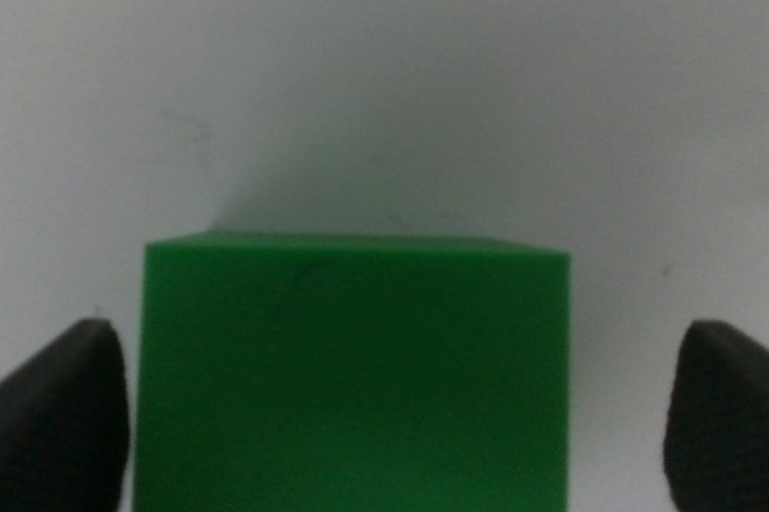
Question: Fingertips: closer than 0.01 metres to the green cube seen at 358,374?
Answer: no

